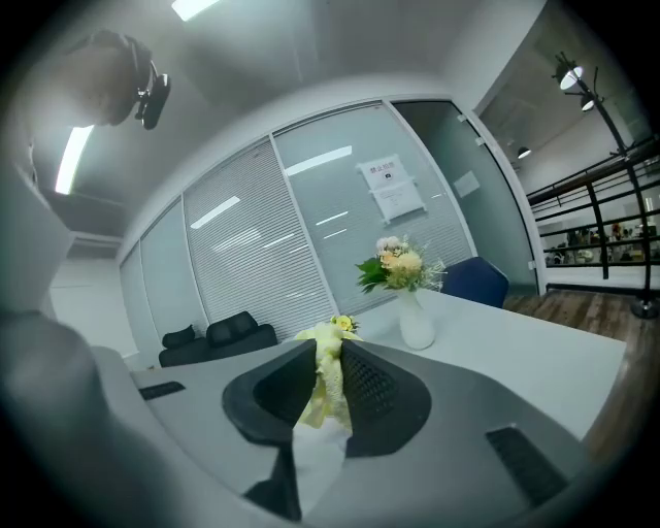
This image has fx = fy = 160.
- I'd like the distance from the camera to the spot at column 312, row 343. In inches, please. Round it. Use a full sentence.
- The spot at column 312, row 343 sits 4 in from the camera.
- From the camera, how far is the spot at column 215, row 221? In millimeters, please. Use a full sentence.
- The spot at column 215, row 221 is at a depth of 1170 mm.
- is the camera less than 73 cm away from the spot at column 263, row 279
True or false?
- false
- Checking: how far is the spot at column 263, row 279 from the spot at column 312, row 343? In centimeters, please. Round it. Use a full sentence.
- The actual distance between the spot at column 263, row 279 and the spot at column 312, row 343 is close to 110 cm.
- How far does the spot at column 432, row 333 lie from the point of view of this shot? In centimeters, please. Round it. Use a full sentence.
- The range from the camera to the spot at column 432, row 333 is 39 cm.
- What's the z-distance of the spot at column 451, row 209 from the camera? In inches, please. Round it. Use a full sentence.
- The camera sees the spot at column 451, row 209 at a depth of 38 in.
